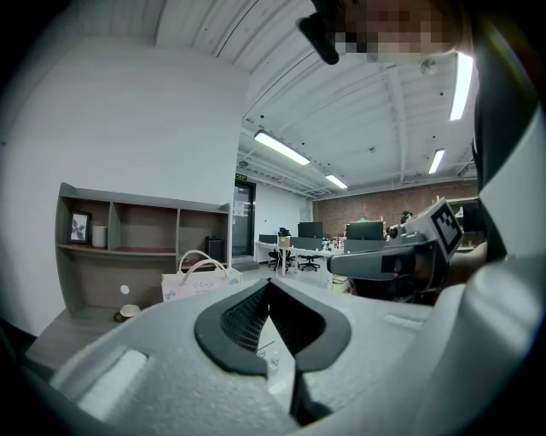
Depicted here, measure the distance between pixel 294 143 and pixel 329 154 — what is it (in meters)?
0.947

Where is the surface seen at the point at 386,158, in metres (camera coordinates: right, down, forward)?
(2.933, -1.484, 2.478)

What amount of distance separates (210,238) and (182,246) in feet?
0.517

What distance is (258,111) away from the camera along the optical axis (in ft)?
5.362

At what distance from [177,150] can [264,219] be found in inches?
146.10

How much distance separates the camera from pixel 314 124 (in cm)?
188.4

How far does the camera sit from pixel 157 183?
543 millimetres

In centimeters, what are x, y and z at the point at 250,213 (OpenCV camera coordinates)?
(-67.5, -10.3, 407.6)

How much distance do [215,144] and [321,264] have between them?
176.11 inches

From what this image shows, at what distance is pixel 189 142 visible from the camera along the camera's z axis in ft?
2.160

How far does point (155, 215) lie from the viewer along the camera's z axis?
20.92 inches

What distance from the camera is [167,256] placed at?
1.815 feet

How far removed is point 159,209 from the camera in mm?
519

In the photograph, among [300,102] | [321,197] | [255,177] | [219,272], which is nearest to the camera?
[219,272]

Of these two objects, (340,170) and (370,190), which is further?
(370,190)

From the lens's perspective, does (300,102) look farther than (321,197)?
No

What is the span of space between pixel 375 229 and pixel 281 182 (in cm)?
340.4

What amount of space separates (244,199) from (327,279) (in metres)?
3.258

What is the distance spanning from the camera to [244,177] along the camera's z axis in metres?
3.326

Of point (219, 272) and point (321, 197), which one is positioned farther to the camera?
point (321, 197)

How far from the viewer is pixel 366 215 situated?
4159 mm

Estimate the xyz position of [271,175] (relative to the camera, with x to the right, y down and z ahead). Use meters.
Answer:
(0.009, -1.346, 4.117)

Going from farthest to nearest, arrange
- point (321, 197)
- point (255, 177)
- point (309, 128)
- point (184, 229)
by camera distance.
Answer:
1. point (321, 197)
2. point (255, 177)
3. point (309, 128)
4. point (184, 229)
